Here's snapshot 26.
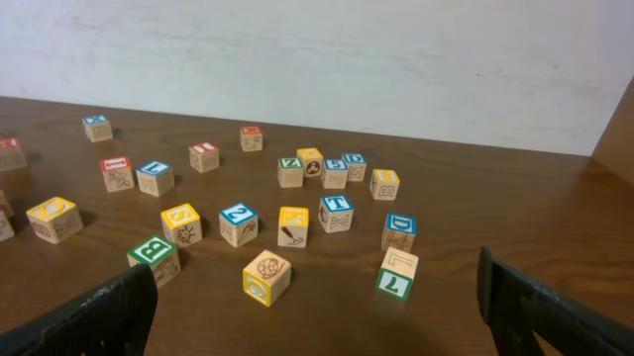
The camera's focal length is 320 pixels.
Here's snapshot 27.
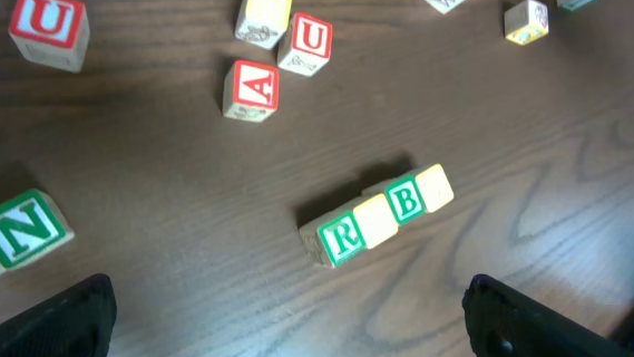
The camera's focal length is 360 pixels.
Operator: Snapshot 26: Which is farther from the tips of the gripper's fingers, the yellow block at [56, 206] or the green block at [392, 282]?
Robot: the yellow block
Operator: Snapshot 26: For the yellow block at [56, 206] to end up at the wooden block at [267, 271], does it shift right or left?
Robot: right
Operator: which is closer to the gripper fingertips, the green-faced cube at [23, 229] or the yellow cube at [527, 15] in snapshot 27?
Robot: the green-faced cube
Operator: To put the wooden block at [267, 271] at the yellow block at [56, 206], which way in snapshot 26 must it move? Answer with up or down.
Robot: up
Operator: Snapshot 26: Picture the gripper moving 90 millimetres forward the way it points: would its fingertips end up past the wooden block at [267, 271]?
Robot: no
